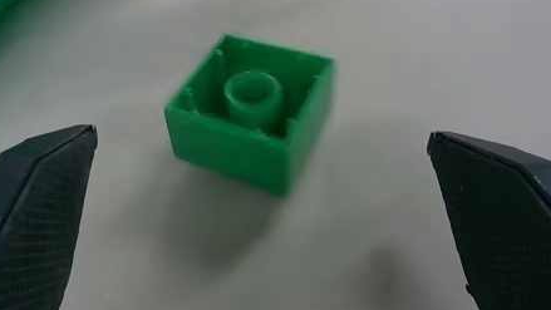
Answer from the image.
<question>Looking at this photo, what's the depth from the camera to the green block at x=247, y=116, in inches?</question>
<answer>4.8</answer>
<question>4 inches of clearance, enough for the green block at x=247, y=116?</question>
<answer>Yep</answer>
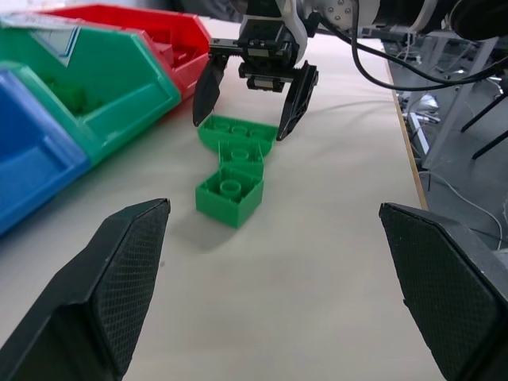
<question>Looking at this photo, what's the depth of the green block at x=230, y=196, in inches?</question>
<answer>7.5</answer>
